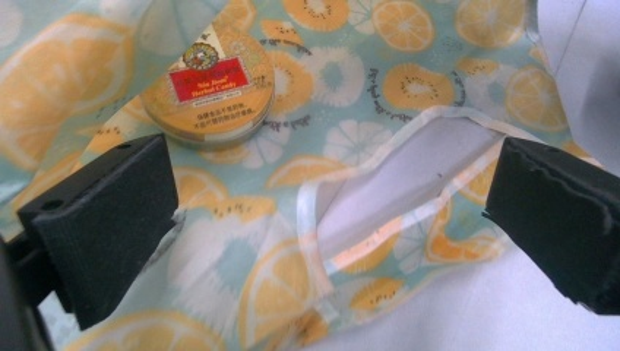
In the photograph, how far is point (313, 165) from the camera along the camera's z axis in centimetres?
18.1

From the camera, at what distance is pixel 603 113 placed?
238mm

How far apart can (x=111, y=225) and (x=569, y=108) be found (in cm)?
29.5

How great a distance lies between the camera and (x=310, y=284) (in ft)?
0.508

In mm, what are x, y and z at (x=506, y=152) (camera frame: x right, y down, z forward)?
(44, -5, 69)

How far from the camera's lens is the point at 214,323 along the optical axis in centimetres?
14.1

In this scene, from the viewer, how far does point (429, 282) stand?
169 millimetres

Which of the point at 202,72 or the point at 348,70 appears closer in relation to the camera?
the point at 202,72

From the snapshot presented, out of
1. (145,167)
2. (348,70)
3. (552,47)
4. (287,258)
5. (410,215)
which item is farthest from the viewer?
(552,47)

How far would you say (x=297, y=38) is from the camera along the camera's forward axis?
0.209 m

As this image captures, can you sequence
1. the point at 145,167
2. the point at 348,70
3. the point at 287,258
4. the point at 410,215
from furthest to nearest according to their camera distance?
the point at 348,70 → the point at 410,215 → the point at 287,258 → the point at 145,167

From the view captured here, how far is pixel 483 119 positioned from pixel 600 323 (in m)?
0.135

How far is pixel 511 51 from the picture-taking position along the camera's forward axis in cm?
22.5

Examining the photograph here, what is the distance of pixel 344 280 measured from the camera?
0.162 meters

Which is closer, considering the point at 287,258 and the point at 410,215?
the point at 287,258

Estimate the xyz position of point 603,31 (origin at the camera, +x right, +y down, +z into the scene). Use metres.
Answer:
(0.252, -0.123, 0.270)

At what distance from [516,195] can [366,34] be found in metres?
0.186

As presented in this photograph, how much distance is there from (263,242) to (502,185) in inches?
4.44

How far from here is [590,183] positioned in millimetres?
55

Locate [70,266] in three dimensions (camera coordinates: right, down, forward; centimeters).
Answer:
(-4.1, 1.6, 5.5)

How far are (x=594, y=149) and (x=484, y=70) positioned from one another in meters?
0.098

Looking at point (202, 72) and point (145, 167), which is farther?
point (202, 72)

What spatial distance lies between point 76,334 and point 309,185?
11.7 centimetres
